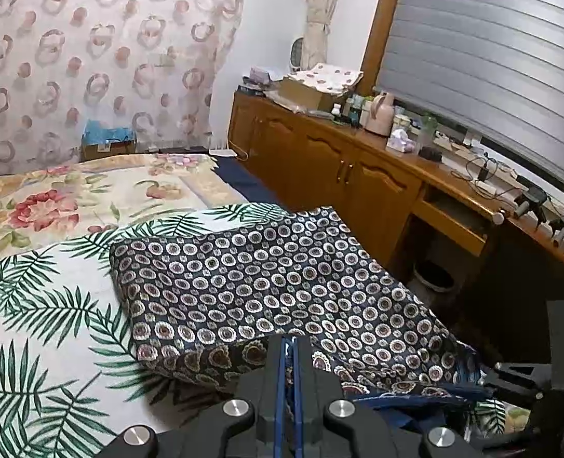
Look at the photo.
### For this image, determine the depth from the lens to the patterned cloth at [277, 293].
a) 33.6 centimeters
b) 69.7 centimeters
a) 33.6 centimeters

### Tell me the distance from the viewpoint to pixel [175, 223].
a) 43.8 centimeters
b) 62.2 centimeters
a) 43.8 centimeters

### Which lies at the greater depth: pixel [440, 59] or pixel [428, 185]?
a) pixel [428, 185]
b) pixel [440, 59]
b) pixel [440, 59]

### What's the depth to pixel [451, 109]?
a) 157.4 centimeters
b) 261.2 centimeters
a) 157.4 centimeters

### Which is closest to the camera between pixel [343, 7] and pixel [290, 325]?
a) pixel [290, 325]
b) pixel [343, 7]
a) pixel [290, 325]

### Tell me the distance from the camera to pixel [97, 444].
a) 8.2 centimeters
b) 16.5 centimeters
b) 16.5 centimeters

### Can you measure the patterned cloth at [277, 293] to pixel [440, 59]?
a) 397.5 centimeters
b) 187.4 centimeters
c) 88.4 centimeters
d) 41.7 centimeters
b) 187.4 centimeters

